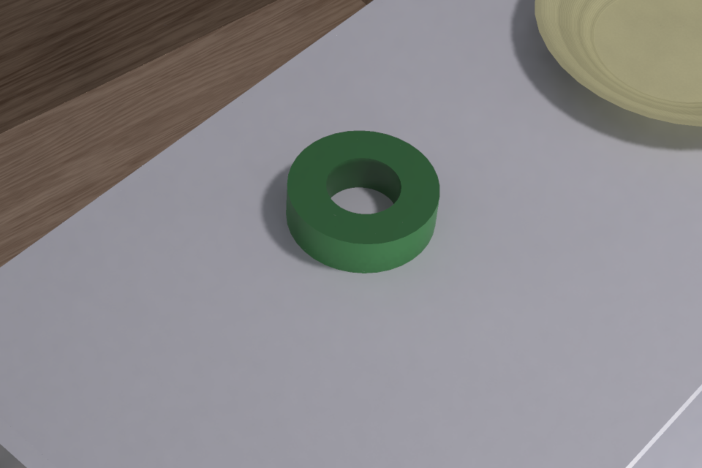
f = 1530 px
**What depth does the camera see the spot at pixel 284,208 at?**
662 mm

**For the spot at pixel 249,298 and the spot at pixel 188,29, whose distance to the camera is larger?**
the spot at pixel 188,29

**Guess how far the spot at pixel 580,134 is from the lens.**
702 mm

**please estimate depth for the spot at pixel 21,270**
632 mm

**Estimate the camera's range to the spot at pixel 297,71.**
718 mm

